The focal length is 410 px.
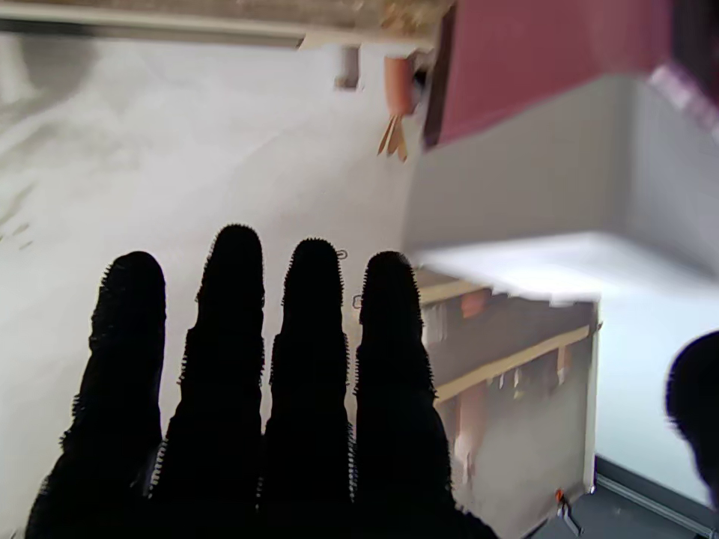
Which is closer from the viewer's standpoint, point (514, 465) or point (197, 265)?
point (197, 265)

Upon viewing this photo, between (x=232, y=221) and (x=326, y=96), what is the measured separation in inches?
10.11

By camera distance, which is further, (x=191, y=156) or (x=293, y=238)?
(x=293, y=238)

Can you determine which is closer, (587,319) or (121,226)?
(121,226)

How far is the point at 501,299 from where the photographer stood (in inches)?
37.24

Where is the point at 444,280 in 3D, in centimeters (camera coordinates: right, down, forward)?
(16.3, 2.1, 84.2)

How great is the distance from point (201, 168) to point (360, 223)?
28.6 cm

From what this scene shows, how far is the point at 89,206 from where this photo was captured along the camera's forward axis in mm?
497

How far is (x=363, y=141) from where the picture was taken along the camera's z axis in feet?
2.334

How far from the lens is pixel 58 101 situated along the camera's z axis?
0.461m

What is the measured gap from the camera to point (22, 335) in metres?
0.470

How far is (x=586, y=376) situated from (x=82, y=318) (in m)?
1.199

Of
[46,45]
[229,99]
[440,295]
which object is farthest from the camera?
[440,295]

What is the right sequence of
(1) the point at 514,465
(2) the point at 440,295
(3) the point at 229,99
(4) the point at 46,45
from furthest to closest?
1. (1) the point at 514,465
2. (2) the point at 440,295
3. (3) the point at 229,99
4. (4) the point at 46,45

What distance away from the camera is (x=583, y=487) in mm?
1249

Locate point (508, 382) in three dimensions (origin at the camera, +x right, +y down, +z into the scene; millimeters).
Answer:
(334, 260, 997)

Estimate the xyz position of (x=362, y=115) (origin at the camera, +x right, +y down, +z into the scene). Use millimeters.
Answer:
(1, -263, 704)

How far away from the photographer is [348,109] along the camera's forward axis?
68.9cm

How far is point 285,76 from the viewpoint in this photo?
620 mm

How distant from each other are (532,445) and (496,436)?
152 mm

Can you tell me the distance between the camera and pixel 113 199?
1.681 ft

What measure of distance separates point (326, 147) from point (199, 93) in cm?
21.4

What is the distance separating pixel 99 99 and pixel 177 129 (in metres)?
0.102
